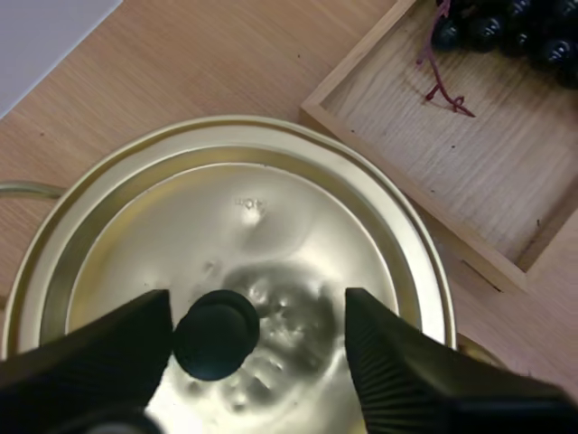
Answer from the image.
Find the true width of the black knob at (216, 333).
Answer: 2.3 centimetres.
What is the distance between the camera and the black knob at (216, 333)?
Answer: 10.8 centimetres.
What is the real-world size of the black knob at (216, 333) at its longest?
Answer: 3.3 centimetres.
